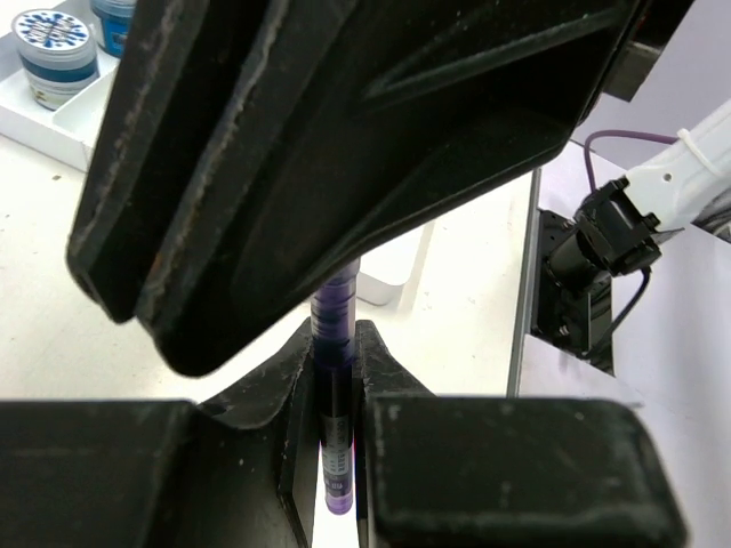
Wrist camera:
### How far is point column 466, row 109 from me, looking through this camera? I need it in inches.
3.2 inches.

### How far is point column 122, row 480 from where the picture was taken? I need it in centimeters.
3.2 centimeters.

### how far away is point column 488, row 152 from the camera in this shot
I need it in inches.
3.5 inches.

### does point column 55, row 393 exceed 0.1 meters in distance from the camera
Yes.

